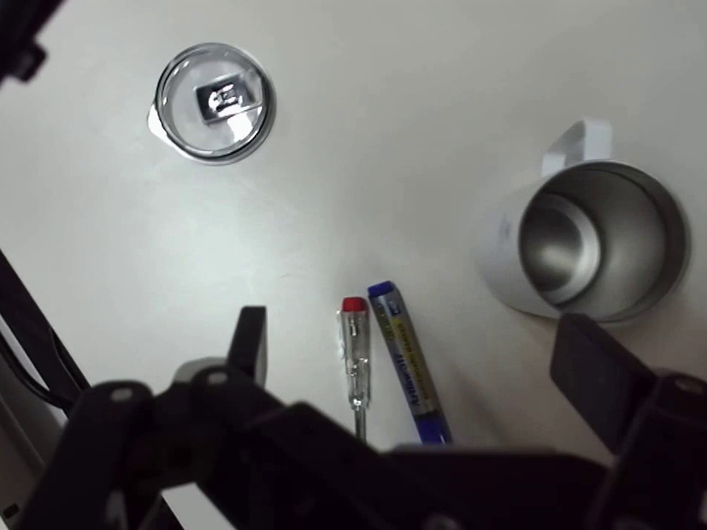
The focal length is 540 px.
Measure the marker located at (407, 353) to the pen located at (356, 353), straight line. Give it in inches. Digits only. 1.4
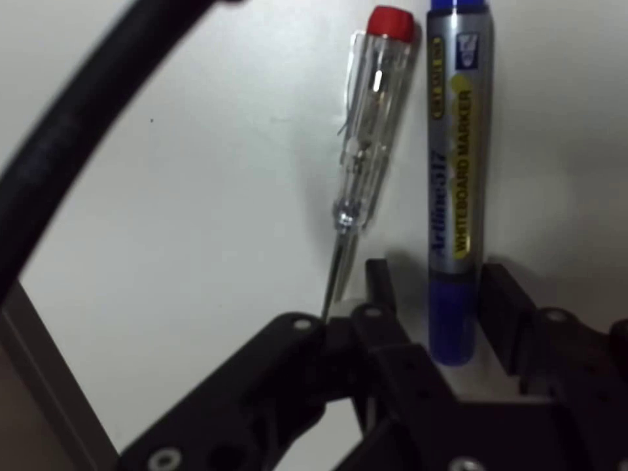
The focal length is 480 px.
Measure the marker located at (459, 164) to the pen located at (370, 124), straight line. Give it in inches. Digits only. 1.4
